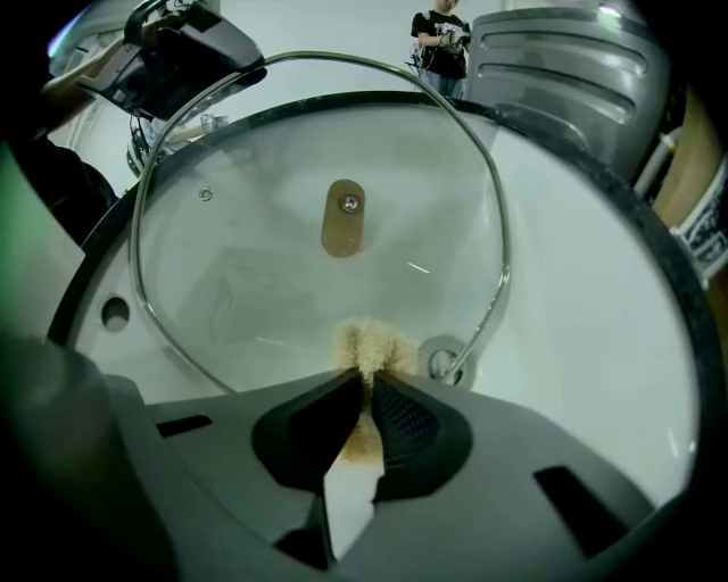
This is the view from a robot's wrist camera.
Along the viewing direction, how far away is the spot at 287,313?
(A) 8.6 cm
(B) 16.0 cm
B
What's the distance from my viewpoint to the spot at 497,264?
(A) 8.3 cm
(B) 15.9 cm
B
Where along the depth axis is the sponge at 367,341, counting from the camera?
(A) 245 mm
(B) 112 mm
B
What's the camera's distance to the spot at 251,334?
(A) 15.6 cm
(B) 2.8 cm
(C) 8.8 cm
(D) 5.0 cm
A
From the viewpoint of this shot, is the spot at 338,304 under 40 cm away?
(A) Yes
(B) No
A
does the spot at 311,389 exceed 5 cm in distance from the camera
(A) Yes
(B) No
A
